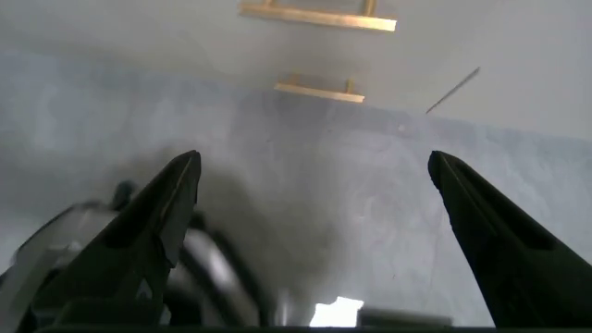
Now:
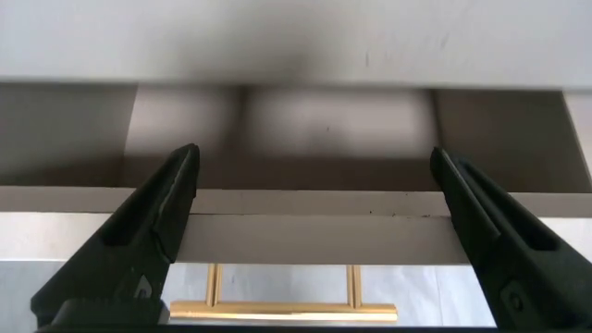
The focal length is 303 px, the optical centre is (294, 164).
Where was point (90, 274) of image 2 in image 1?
on the gripper
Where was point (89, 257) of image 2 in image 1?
on the gripper
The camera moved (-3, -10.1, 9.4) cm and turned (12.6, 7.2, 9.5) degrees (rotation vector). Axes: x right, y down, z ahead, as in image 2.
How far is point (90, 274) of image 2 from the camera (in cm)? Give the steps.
Match in image 1: it moves with the camera, so can't triangulate
Depth ≈ 6.8 cm
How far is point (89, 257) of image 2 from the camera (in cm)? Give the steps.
Match in image 1: it moves with the camera, so can't triangulate
Depth ≈ 7.2 cm
